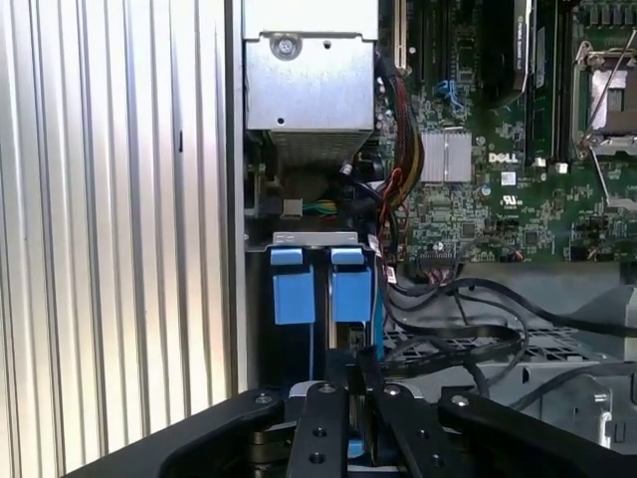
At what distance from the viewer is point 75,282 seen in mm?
345

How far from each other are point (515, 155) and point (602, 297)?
0.446 ft

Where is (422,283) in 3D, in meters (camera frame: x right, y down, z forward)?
(0.094, 0.035, 0.353)

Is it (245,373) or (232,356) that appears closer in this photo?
(245,373)

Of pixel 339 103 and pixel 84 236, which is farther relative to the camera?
pixel 84 236

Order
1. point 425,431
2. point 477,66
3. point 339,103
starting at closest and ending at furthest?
point 425,431, point 339,103, point 477,66

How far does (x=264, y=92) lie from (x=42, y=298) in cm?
29.1

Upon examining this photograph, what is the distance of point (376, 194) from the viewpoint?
26.8 cm

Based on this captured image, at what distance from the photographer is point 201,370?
1.169 feet

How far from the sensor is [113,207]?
0.345m

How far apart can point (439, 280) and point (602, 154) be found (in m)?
0.188

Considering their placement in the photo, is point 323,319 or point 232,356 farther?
point 232,356

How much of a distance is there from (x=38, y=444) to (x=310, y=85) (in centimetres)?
38.6

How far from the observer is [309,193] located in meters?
0.340

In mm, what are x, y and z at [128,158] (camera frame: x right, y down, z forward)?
(-166, -75, 345)

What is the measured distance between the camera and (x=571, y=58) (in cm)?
34.2

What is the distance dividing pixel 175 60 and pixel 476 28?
10.44 inches

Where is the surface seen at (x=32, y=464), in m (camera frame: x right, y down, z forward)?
(-0.254, 0.196, 0.347)

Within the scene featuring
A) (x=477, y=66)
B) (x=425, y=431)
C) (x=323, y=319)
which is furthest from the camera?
(x=477, y=66)

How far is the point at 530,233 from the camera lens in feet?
1.166

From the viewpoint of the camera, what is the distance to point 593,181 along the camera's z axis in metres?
0.356

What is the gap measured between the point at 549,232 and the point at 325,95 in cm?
27.2

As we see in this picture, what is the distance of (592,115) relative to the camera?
0.349 meters
